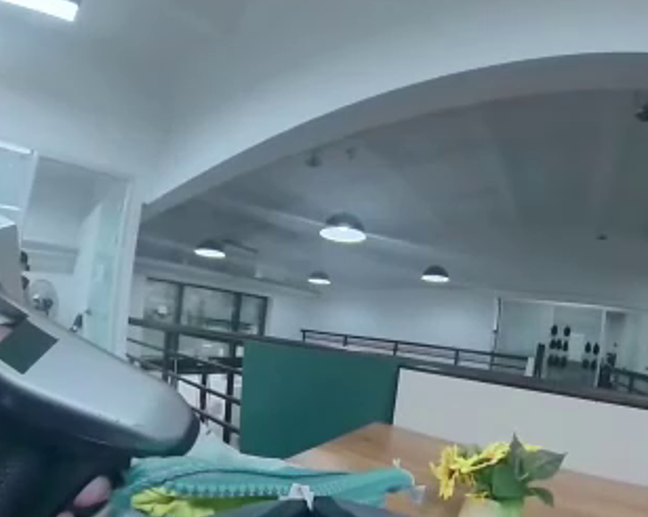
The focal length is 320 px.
**Question:** Looking at this photo, what's the depth of pixel (489, 244) in m? Digits only.
**Answer:** 5.06

**Question:** If I'm looking through this camera, how far away is pixel (537, 135) in m? Digits only.
**Answer:** 2.91

**Question:** how far behind pixel (339, 383), depth-wise, is pixel (371, 106) in m? Digits only.
**Answer:** 0.41

**Question:** How far back from the lens is pixel (407, 366) in m? Digits only.
**Answer:** 0.99

**Question:** Can you tell me which is farther away, pixel (34, 167) or pixel (255, 202)?
**Answer:** pixel (255, 202)

